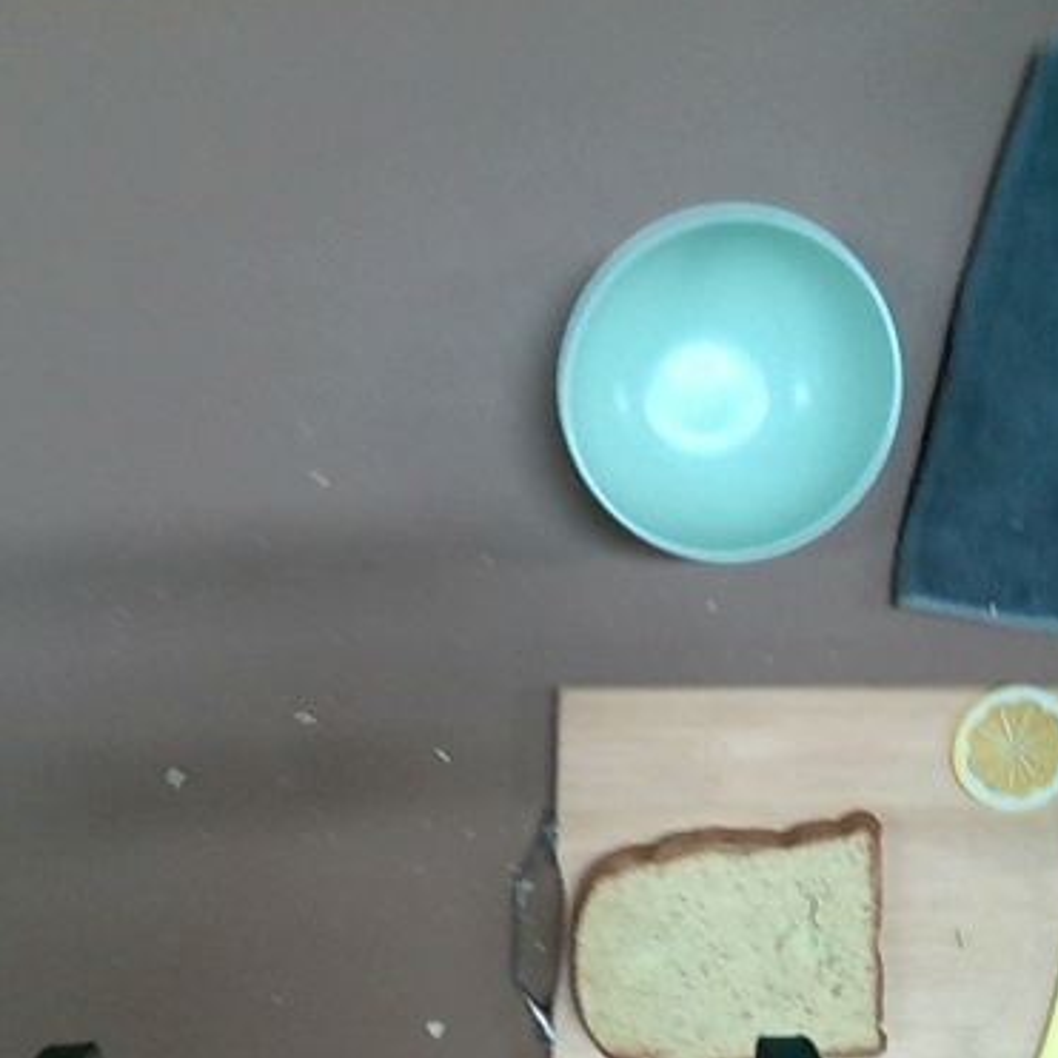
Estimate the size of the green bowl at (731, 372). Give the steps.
Physical size ≈ 13.3 cm
Edge pixels: (606, 506), (854, 258)
Size in pixels = √((854 − 606)² + (506 − 258)²) = 351 px
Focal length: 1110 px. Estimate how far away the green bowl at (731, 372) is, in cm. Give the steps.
Distance = focal length × physical size ÷ size in pixels = 1110 × 13.3 ÷ 351 = 42.1 cm
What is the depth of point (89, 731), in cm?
49.9
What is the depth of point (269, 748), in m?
0.503
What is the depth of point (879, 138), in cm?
45.9
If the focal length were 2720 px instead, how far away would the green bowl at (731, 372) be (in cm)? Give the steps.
Distance = focal length × physical size ÷ size in pixels = 2720 × 13.3 ÷ 351 = 103.1 cm
